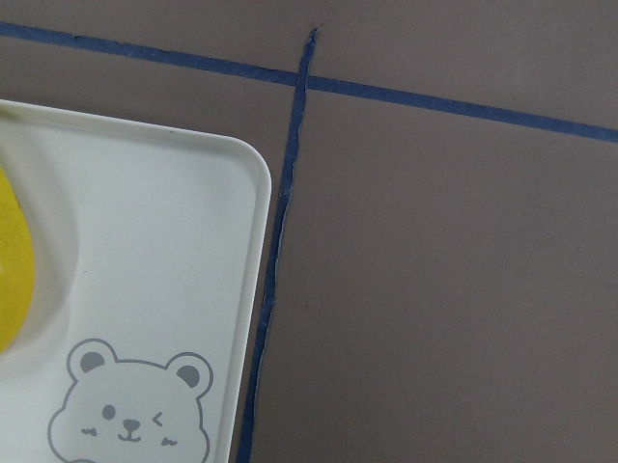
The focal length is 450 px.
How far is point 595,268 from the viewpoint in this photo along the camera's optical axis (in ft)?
1.123

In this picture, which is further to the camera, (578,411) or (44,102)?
(578,411)

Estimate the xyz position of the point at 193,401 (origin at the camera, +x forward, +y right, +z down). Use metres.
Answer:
(0.322, -0.083, 0.120)

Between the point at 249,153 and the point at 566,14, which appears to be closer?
the point at 249,153

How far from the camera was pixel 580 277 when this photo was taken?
1.120 ft

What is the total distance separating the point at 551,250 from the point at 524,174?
0.202 feet

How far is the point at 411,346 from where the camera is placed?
33.4 centimetres

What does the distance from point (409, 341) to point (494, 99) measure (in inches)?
7.60

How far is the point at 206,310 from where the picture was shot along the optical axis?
0.323 metres

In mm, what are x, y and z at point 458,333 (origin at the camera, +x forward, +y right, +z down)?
(336, 111, 74)

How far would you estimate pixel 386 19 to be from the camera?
0.333 m

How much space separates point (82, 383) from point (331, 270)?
7.66 inches

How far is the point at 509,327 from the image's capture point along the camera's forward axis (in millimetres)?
338

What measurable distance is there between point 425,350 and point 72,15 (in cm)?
35.3

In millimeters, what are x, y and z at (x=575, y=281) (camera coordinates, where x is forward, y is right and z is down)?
(341, 203, 36)

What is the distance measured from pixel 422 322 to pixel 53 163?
290 millimetres

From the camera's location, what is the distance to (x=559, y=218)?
1.118ft

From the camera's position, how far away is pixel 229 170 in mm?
324

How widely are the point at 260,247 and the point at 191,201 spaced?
0.059 m

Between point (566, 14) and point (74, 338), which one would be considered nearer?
point (74, 338)

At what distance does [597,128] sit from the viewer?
343 mm
